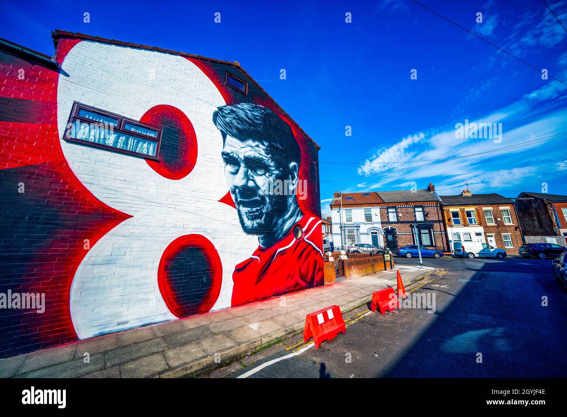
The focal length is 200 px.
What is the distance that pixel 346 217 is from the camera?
29109 mm

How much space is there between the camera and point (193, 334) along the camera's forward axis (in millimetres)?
4758

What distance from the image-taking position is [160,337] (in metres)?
4.62

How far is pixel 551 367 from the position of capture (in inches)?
137

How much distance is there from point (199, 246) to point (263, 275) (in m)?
2.74

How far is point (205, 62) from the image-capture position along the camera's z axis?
7504 mm

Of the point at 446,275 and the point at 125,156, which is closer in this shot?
the point at 125,156

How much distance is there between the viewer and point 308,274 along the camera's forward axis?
9.48 metres

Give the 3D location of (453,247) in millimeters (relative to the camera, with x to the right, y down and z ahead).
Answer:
(19904, 4562, 23734)

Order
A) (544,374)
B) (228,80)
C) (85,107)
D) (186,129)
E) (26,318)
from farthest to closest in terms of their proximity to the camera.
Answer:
(228,80), (186,129), (85,107), (26,318), (544,374)

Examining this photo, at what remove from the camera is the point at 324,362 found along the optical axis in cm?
386

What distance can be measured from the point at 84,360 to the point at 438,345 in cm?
699

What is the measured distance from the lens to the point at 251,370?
362 centimetres

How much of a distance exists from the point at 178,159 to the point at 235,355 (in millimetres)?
5456

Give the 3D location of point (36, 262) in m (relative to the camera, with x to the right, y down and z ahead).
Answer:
(-5.09, 1.12, 4.19)

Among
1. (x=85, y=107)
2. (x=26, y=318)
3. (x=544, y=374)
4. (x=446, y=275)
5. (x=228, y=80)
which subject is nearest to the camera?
(x=544, y=374)

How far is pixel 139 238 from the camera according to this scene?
5.36 meters

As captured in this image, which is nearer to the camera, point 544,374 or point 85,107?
point 544,374

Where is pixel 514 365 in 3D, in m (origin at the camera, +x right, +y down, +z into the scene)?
(4.08, 2.76, 3.58)

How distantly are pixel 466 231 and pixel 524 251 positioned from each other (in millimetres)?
5135

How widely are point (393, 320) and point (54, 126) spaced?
9912 millimetres

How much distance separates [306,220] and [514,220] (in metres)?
32.4

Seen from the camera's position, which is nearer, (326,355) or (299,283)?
(326,355)
